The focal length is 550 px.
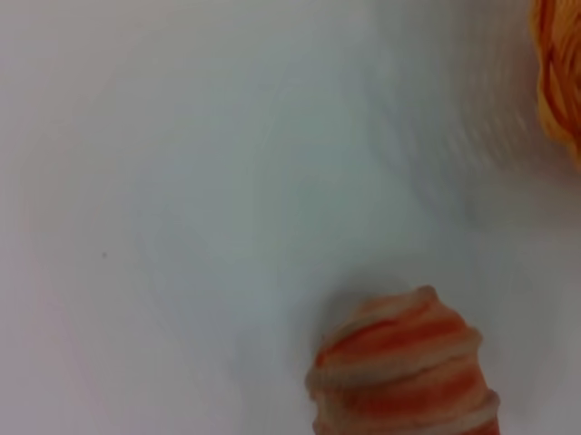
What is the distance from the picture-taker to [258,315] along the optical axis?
208 mm

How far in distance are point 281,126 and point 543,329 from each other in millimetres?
130

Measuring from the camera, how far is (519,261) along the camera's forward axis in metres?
0.221

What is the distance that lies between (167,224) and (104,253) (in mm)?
25

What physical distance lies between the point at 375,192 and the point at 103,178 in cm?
10.4

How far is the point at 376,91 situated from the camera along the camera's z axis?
22.3cm

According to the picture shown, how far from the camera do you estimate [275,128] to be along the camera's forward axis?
0.217m

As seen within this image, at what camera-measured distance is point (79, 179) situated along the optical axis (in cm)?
20.7

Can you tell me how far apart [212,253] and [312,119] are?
2.59 inches

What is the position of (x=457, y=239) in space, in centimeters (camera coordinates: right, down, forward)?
(6.8, 0.8, 21.9)

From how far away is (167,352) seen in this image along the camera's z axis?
0.203 m

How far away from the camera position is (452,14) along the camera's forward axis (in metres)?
0.232

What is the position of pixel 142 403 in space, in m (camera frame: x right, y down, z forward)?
(-0.051, 0.066, 0.201)

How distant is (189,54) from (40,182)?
0.243ft

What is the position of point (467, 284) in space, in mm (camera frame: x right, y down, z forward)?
(71, 25, 218)

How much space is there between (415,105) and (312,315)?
94 millimetres

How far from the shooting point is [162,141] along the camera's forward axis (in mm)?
212

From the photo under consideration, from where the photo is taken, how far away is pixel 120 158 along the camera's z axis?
209 millimetres
